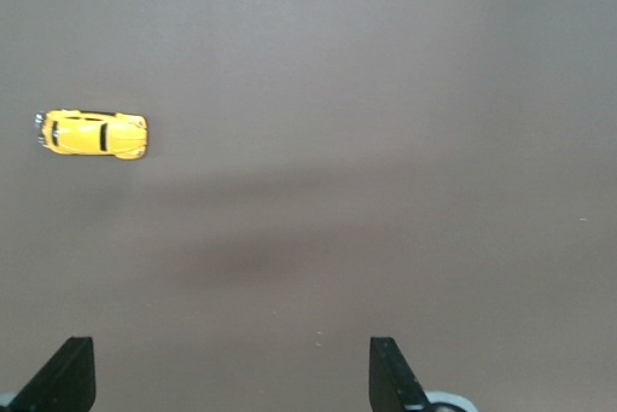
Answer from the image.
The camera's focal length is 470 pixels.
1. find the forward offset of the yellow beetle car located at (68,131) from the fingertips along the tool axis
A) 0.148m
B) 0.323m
B
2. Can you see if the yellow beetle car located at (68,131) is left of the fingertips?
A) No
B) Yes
B
